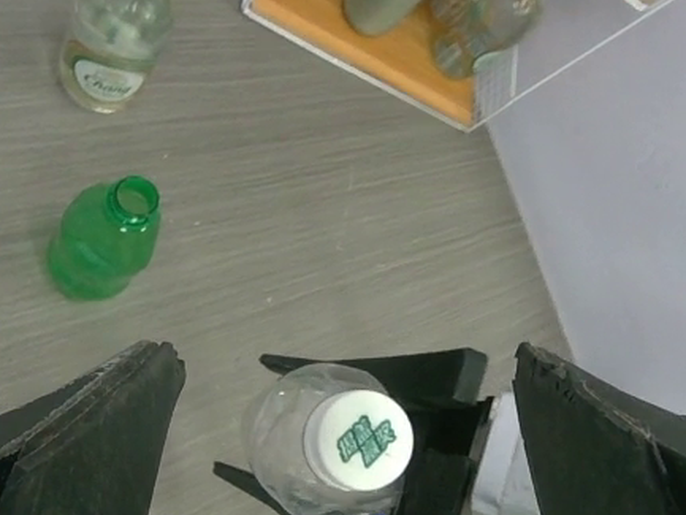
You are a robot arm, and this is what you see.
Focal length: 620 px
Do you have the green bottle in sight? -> Yep
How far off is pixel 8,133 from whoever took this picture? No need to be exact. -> 19 in
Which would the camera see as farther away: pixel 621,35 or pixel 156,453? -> Pixel 621,35
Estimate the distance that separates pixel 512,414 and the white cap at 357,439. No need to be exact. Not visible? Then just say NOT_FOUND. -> 2 in
